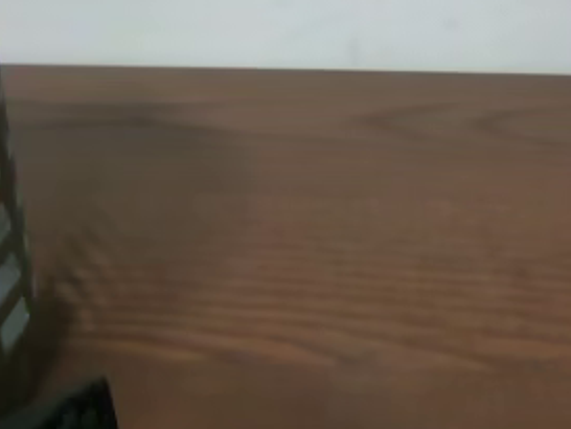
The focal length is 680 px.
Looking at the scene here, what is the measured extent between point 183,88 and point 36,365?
319mm

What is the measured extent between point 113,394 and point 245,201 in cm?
16.2

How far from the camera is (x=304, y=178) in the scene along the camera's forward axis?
0.471 m

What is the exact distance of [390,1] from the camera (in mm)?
580

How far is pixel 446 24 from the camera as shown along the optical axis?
22.85 inches

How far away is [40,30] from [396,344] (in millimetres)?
493

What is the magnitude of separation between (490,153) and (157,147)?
246 millimetres

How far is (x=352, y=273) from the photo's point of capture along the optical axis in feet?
1.257

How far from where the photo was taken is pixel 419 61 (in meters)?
0.606

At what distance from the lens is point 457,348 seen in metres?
0.328

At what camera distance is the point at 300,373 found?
328 mm

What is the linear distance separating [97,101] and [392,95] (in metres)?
0.249

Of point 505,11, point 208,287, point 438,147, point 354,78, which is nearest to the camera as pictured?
point 208,287

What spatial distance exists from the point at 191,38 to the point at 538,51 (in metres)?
0.318

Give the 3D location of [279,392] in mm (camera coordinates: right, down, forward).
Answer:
(-1, 81, 320)

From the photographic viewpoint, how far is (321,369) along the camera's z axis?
0.329 meters

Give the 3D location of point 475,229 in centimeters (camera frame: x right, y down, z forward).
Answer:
(11.7, 0.9, 40.5)

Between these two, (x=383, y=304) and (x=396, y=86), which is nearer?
(x=383, y=304)

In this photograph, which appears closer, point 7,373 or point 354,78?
point 7,373

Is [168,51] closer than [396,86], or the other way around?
[396,86]

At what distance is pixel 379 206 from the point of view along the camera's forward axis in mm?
436

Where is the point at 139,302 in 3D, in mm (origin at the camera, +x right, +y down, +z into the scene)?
(-75, 46, 381)

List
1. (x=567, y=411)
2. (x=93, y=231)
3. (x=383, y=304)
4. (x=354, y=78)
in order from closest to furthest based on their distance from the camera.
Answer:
(x=567, y=411), (x=383, y=304), (x=93, y=231), (x=354, y=78)
